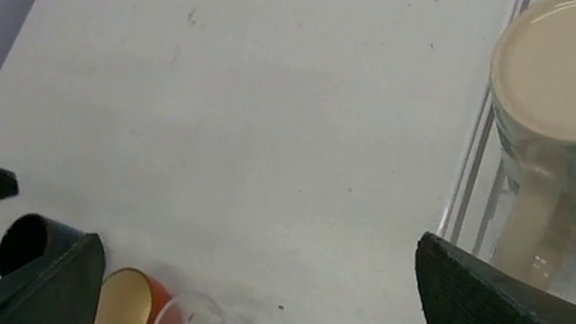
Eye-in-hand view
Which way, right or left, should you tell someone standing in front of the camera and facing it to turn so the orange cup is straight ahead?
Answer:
right
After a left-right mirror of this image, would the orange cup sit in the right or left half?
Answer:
right
